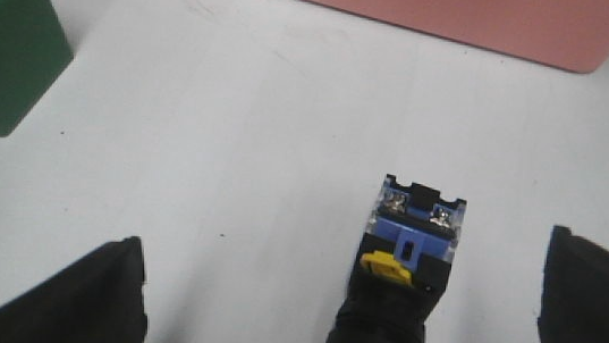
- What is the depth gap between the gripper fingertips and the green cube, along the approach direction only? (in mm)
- 113 millimeters
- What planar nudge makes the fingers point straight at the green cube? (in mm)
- left by 115 millimeters, up by 32 millimeters
